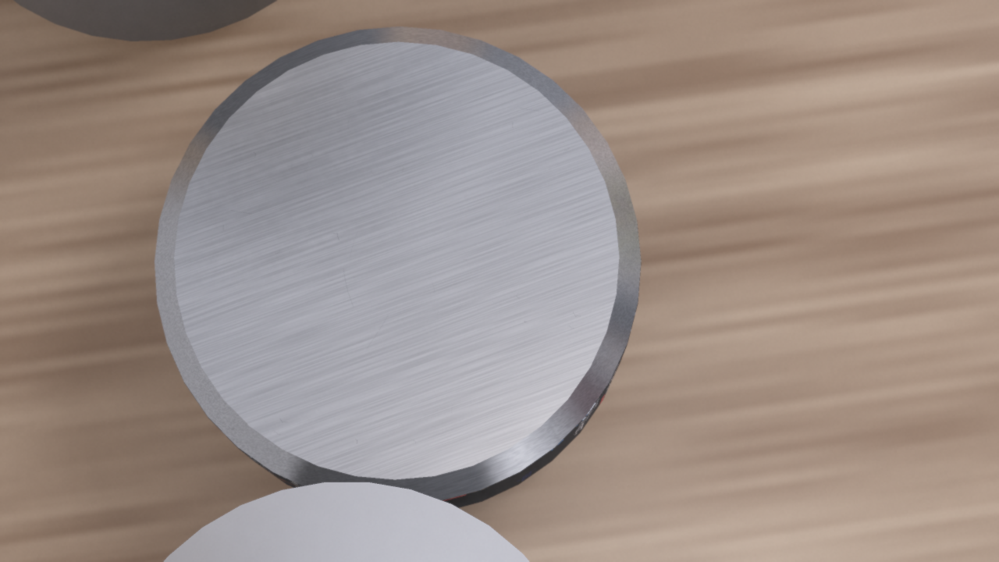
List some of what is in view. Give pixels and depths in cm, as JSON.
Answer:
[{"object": "can", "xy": [399, 265], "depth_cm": 37.7}]

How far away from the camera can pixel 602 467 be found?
0.406 metres

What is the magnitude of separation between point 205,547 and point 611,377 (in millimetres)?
103

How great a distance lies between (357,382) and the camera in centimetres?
37.4

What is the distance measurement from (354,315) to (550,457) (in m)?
0.045

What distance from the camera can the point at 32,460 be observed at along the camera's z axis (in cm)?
40.7

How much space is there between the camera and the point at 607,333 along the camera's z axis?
37.5 centimetres

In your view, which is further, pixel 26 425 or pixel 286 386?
pixel 26 425

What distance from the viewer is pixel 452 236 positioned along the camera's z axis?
378 millimetres

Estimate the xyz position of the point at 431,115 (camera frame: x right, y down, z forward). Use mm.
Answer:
(-12, -29, 382)

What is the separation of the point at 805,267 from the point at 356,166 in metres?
0.091

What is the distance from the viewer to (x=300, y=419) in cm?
37.3

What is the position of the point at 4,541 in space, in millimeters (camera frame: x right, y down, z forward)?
(-92, 48, 404)

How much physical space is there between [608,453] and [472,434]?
43mm

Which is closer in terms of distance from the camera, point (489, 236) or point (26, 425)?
point (489, 236)

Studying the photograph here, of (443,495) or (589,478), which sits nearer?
(443,495)

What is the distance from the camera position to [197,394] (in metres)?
0.377

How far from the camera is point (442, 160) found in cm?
38.0
